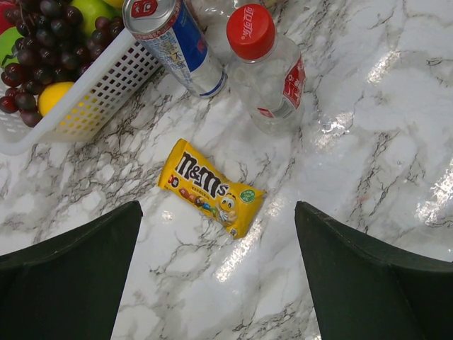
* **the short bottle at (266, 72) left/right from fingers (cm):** 3 right
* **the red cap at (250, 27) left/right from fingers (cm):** 2 right
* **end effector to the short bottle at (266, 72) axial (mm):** 98
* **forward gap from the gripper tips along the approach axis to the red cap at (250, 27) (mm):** 94
